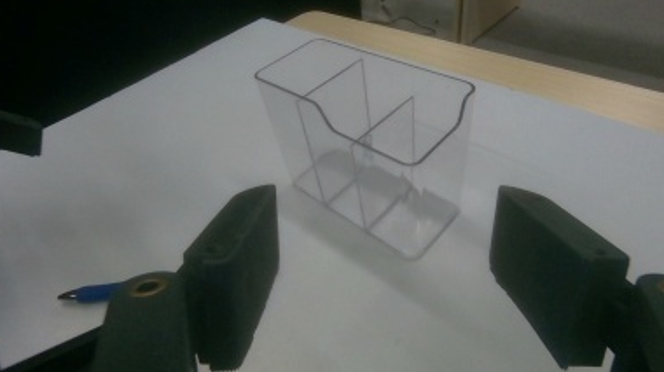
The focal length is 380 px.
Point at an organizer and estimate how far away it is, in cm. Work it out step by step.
Position in the image: (374, 93)
Opposite edges: (271, 120), (462, 177)
Span in the image = √((462 - 271)² + (177 - 120)²) = 199 px
True span ≈ 13.2 cm
Depth = focal length · true span / span in the image = 380 · 13.2 / 199 = 25.2 cm
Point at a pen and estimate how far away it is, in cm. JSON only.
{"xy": [89, 294], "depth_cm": 25.2}
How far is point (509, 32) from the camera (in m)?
1.830
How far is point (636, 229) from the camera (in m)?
0.247
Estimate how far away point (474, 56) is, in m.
0.462
